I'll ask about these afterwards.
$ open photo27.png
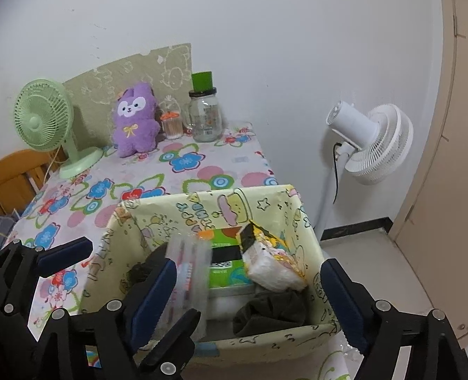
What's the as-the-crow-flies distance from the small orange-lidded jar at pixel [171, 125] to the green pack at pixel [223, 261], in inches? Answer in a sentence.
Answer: I get 19.6in.
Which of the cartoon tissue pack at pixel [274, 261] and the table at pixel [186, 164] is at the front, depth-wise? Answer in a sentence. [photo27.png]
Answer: The cartoon tissue pack is closer.
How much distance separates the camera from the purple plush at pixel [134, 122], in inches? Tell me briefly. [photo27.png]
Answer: Roughly 20.7in.
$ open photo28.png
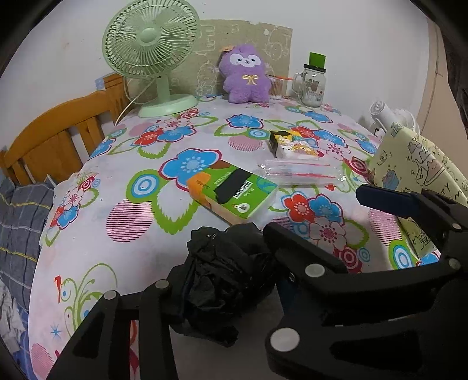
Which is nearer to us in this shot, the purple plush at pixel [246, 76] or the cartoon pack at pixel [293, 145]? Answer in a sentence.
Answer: That's the cartoon pack.
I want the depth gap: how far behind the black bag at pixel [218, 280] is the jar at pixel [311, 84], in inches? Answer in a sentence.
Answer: The gap is 13.6in.
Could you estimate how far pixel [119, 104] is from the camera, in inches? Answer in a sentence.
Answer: The depth is 16.7in.
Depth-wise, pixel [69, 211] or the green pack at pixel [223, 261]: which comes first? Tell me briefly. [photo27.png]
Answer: The green pack at pixel [223, 261].
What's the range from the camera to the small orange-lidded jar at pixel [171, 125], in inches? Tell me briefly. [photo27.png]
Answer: 23.1in.
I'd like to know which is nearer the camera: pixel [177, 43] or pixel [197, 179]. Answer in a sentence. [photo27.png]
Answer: Pixel [197, 179] sits closer.
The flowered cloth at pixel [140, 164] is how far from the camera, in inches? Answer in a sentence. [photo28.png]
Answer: Its depth is about 9.0in.
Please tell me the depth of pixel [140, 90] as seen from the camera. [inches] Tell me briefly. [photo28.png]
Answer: Looks like 17.6in.
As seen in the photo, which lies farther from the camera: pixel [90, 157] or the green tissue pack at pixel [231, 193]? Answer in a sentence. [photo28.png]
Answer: It would be pixel [90, 157].
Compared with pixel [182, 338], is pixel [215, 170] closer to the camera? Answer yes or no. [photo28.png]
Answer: No.
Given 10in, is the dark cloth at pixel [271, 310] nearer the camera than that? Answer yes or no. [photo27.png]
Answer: Yes.
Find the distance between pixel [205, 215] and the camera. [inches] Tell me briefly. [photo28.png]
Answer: Roughly 6.6in from the viewpoint.
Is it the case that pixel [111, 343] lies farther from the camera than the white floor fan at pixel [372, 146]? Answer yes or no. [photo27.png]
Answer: No.
